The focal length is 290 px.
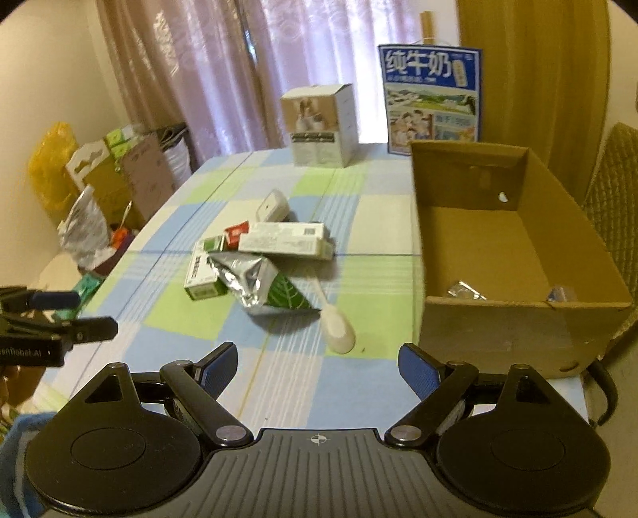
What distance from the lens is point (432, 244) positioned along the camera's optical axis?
423 mm

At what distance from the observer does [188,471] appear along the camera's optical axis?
0.140 ft

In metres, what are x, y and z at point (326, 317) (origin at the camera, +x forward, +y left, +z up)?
(0.344, -0.010, -0.048)

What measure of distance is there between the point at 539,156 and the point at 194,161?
1766mm

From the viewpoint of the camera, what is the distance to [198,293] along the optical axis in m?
0.416

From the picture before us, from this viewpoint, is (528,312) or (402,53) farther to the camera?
(402,53)

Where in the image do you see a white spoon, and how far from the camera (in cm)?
(337,323), 33.7 cm

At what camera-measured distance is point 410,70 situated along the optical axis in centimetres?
49.4

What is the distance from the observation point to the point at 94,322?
0.168m

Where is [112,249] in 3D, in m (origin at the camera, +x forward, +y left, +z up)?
(0.988, 0.817, 0.105)

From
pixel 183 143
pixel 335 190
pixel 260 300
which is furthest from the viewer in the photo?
pixel 183 143

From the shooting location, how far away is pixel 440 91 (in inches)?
19.45

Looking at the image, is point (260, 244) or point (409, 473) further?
point (260, 244)

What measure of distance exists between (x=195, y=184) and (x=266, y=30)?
1.024 m

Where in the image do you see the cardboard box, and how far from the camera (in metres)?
[518, 319], 0.188 metres

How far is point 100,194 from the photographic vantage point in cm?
104.4

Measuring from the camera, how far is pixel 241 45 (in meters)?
1.142

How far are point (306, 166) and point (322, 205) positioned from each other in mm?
185

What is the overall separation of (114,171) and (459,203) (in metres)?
1.281
